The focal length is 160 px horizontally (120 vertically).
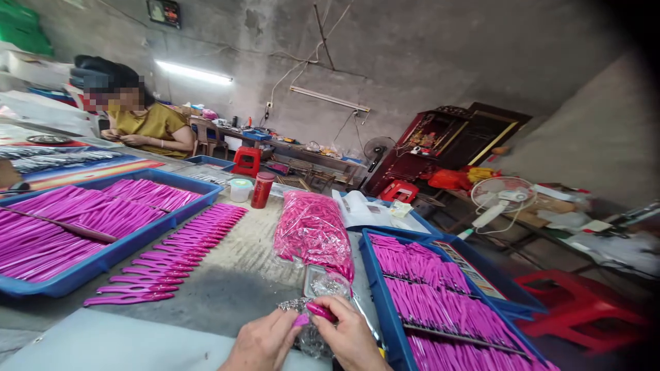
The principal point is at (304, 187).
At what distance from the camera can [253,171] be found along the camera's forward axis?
2433 mm

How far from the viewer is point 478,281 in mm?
674

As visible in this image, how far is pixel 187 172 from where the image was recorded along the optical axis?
798mm

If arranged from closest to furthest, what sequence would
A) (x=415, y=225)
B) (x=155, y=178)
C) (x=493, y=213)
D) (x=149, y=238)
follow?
(x=149, y=238) → (x=155, y=178) → (x=415, y=225) → (x=493, y=213)

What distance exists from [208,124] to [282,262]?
2.346 metres

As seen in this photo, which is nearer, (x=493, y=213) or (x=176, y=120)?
(x=176, y=120)

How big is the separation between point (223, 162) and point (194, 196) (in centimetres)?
98.0

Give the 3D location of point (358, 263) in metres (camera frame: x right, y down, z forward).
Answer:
(0.168, 0.313, 0.496)

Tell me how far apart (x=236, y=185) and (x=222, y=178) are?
0.257 m

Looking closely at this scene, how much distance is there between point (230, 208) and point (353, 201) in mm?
527

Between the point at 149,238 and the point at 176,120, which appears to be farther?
the point at 176,120

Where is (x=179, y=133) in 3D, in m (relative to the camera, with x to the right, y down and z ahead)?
(-0.826, -0.471, 1.059)

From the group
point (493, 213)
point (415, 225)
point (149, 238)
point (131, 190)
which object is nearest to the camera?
point (149, 238)

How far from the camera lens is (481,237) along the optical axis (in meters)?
2.340

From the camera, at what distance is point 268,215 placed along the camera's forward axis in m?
0.618

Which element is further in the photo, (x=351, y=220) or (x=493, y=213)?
(x=493, y=213)

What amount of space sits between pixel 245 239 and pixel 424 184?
3688mm

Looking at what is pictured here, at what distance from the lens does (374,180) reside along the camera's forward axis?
295.8 cm

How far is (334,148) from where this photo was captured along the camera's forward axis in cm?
264.4

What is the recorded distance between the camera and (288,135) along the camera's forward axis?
284.5 centimetres

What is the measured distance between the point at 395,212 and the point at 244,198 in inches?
30.28

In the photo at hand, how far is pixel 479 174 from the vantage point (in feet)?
7.305

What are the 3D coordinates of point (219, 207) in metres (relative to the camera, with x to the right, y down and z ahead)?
(-0.303, 0.095, 0.572)
